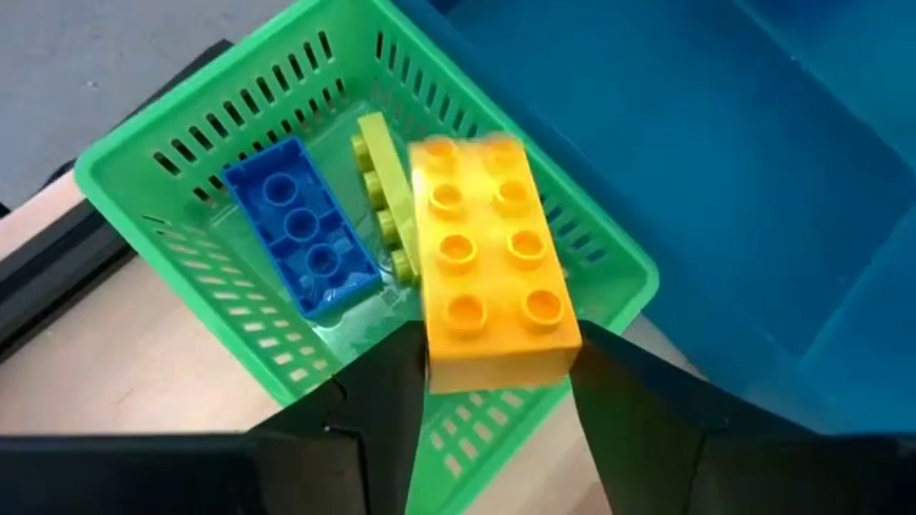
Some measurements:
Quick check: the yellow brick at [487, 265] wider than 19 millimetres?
yes
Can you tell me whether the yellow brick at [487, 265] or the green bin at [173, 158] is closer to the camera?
the yellow brick
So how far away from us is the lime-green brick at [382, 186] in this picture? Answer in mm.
169 millimetres
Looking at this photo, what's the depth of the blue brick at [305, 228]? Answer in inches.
6.9 inches
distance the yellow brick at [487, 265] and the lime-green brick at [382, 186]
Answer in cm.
7.9 centimetres
